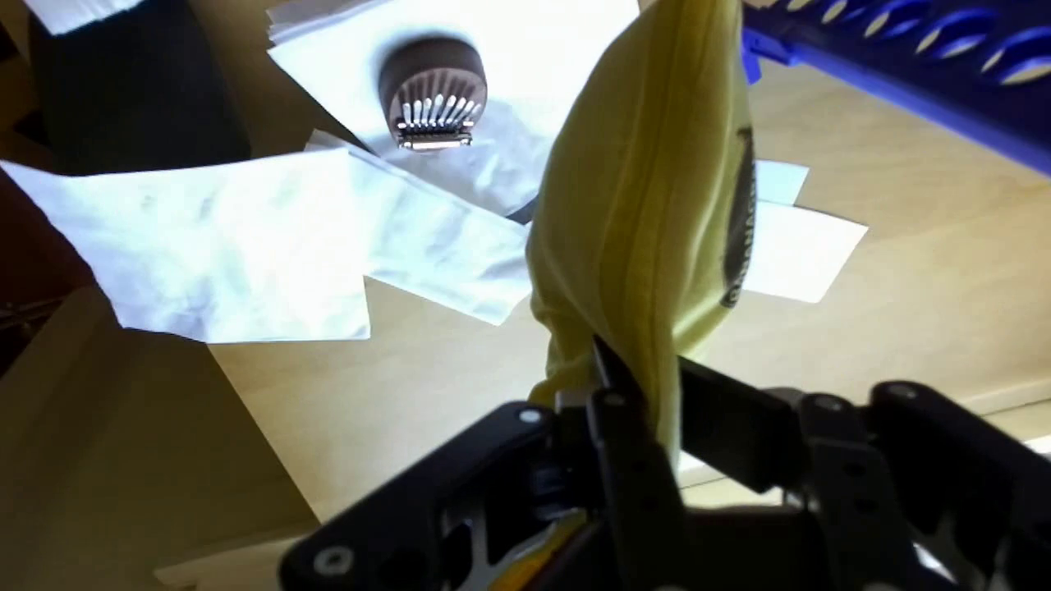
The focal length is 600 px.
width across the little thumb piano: 0.051 m
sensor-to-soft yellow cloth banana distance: 0.135 m
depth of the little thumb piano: 0.286 m
